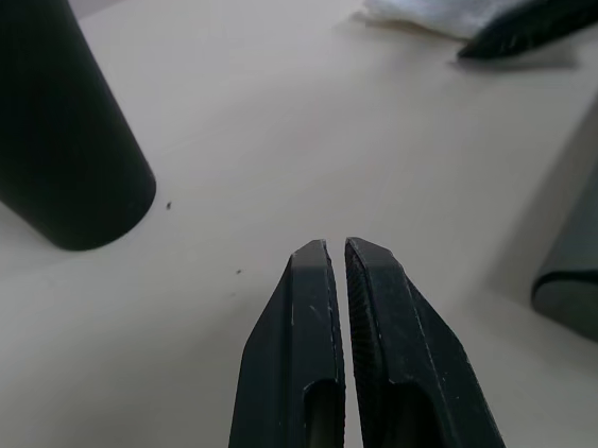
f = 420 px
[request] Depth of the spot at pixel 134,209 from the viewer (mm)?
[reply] approx. 199 millimeters
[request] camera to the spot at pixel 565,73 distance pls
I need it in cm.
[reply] approx. 21.7 centimeters
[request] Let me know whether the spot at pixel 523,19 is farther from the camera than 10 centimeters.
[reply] yes
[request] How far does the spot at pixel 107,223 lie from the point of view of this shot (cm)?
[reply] approx. 19.5 centimeters
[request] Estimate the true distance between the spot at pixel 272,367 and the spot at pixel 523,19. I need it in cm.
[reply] approx. 24.0 centimeters
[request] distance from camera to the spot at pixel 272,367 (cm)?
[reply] approx. 6.3 centimeters
